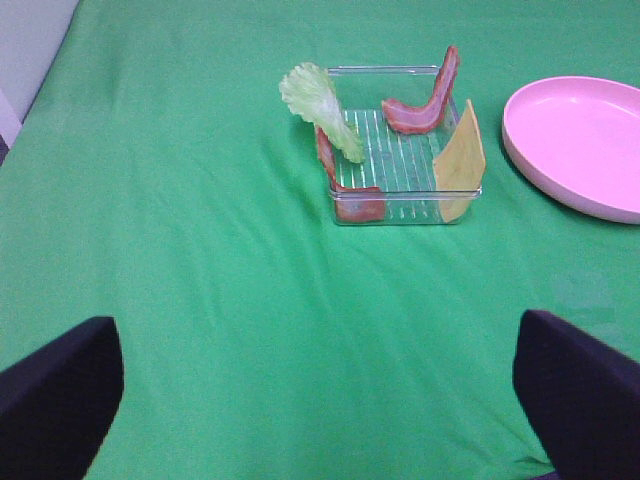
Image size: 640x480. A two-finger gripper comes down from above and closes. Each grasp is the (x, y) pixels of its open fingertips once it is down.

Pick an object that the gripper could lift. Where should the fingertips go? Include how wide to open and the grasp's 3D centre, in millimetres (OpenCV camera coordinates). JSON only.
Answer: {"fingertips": [[307, 172], [376, 142]], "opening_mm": 80, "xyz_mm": [25, -59, 479]}

